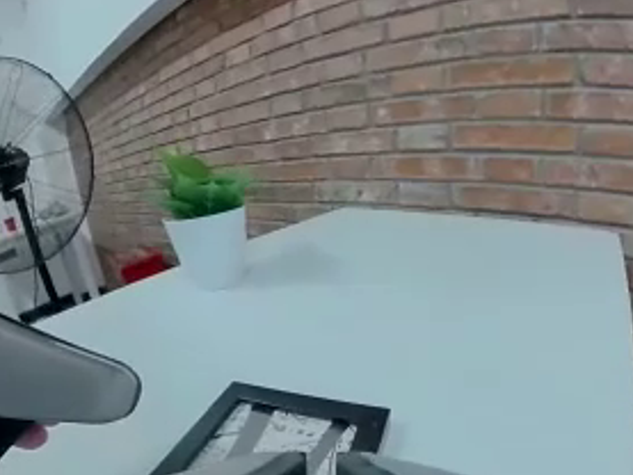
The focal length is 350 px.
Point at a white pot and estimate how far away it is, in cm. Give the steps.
Location: (213, 243)
Edge pixels: (179, 256), (242, 246)
Size in pixels = sqrt((242 - 179)^2 + (256 - 246)^2) = 64 px
Physical size: about 8.2 cm
Distance = focal length * physical size / size in pixels = 350 * 8.2 / 64 = 44.8 cm
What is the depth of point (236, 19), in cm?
84.8
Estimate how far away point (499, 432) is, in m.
0.186
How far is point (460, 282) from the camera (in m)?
0.385
